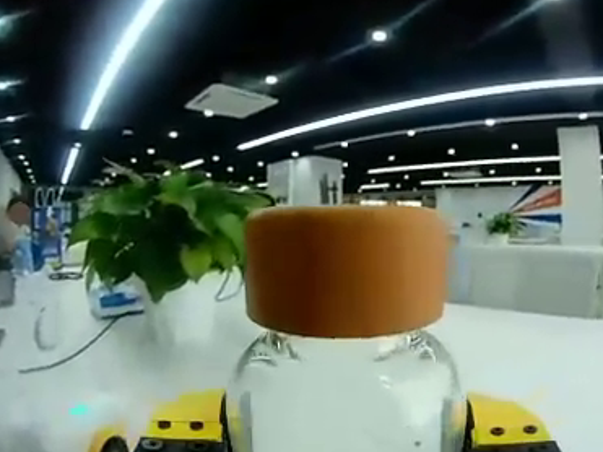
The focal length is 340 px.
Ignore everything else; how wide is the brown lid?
Roughly 2.9 cm.
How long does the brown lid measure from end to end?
Roughly 5.0 cm.
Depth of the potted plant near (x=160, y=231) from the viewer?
Roughly 45.6 cm.
